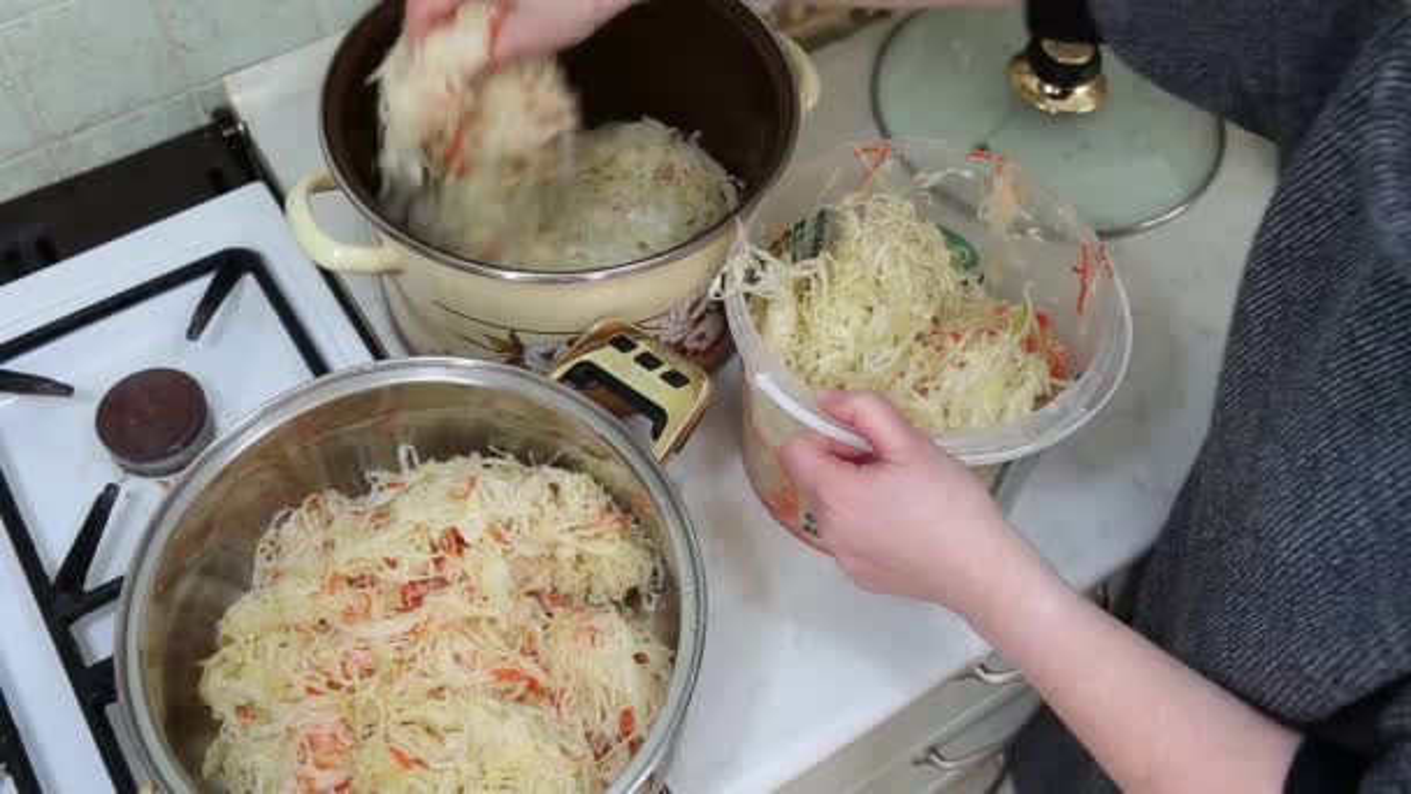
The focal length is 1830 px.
Prompt: The point at [1203, 47] is less than 0.6 metres from camera, true? Reply YES or NO.
Response: NO

Prompt: Depth reading at the gas burner? No need to be exact.
Response: 1.04 metres

Prompt: the depth at the transparent plastic container? No need to be exact.
Response: 1.08 metres

Prompt: The transparent plastic container at [1006, 265] is how far from the gas burner at [154, 421]? No need to be exact.
Response: 0.50 metres

